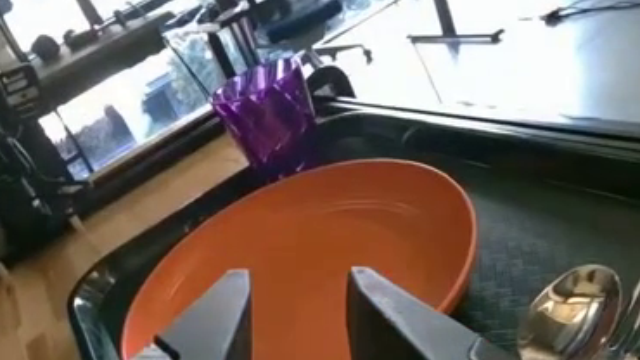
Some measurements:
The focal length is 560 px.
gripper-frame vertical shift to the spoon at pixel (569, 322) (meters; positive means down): 0.09
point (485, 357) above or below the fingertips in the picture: below
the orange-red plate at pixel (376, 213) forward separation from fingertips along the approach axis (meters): 0.30
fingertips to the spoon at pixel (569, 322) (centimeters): 21
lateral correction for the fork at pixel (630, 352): right
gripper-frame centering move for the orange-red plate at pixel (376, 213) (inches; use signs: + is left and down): -3, 4
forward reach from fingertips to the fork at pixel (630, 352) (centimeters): 12
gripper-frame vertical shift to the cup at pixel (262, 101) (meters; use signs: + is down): 0.04
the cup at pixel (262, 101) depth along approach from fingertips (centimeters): 40
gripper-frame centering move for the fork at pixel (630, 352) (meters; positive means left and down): -0.16, 0.10
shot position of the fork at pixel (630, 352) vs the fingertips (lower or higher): lower
